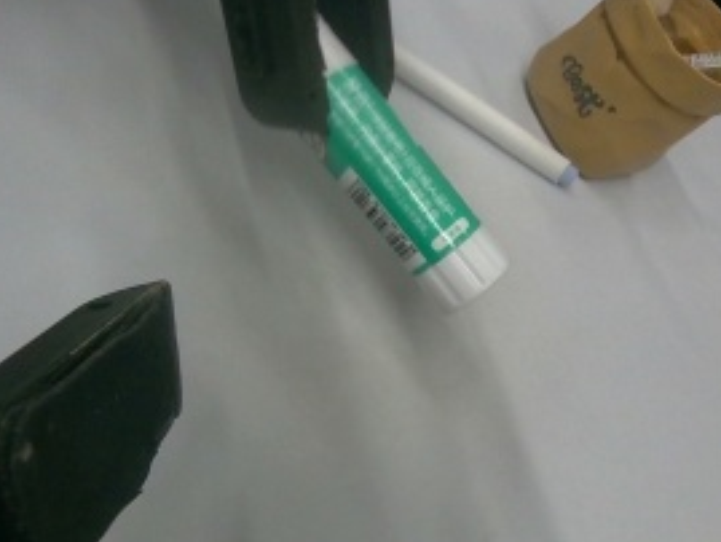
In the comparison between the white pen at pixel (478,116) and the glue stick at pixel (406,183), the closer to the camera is the glue stick.
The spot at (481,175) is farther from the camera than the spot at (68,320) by 18.5 centimeters.
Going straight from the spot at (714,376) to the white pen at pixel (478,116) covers 16.6 centimeters.
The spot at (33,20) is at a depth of 20.6 centimeters.
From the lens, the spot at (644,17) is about 24.0 centimeters away.
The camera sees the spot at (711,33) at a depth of 27.3 centimeters.
